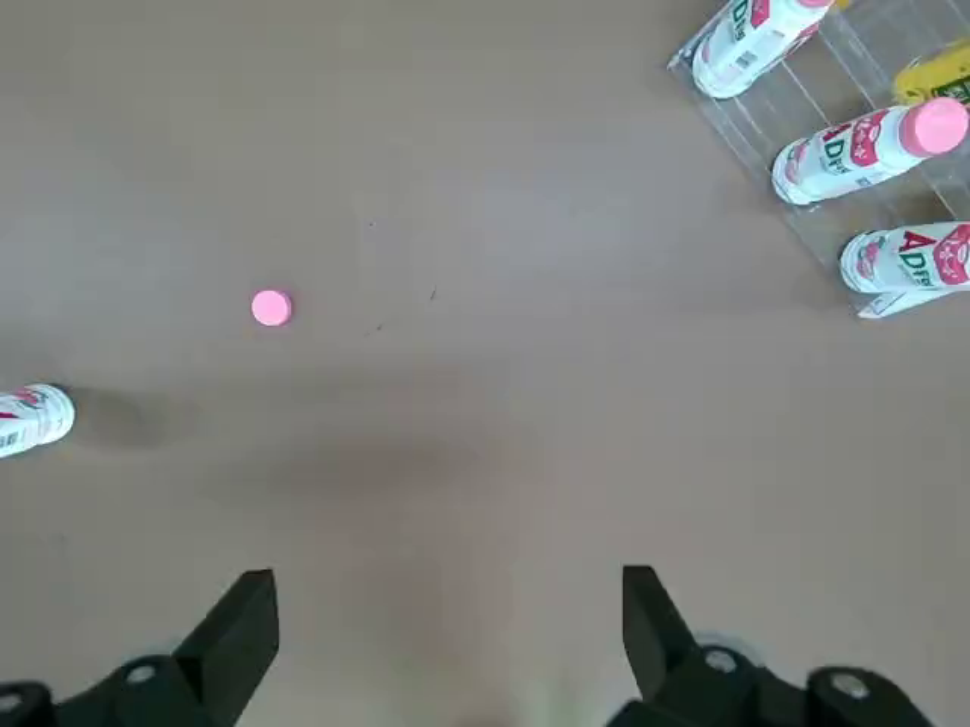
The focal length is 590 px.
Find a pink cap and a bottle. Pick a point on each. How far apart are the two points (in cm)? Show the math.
Pink cap: pixel (270, 311), depth ≈ 63.1 cm
Bottle: pixel (31, 420), depth ≈ 59.1 cm
Offset across the image ≈ 25.6 cm
Depth offset = 63.1 - 59.1 = 4.0 cm
Total distance = √(offset across the image² + depth offset²) = √(25.6² + 4.0²) = 25.9 cm
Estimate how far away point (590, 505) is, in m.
0.671
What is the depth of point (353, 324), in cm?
64.4
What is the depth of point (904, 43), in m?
0.578
